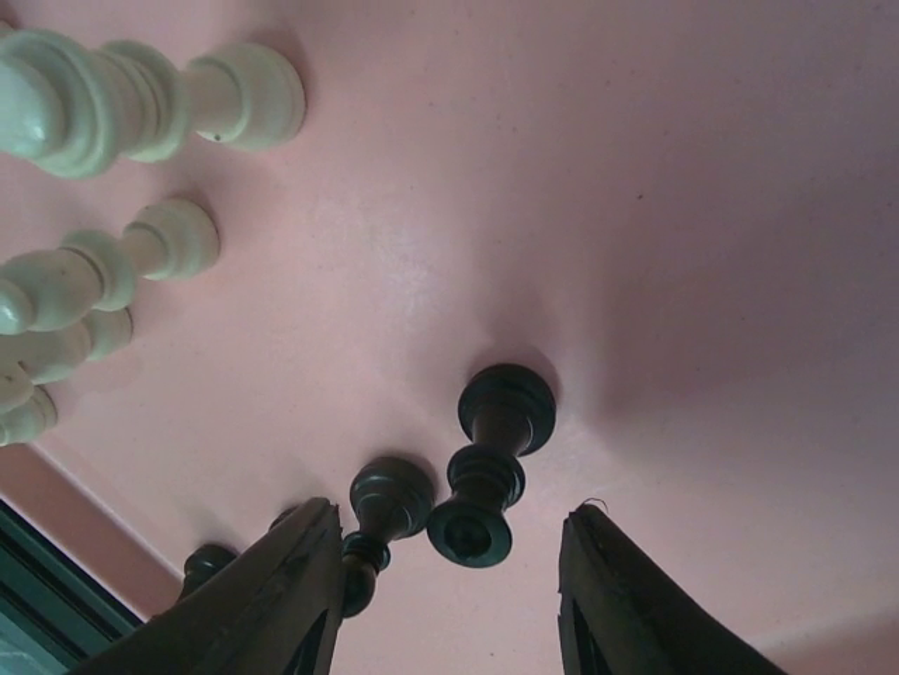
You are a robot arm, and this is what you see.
### Relative to my fingertips, how far to the side is the small black pawn @ <507, 407>? Use cm. A rough figure will do. Reply in plain English.
Something like 1 cm to the right.

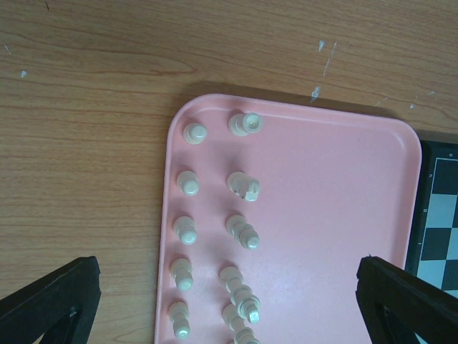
### Relative to my fingertips, how far to the side is the chessboard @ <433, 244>? Use cm. A rough figure will do. Reply in plain English.
Something like 19 cm to the right.

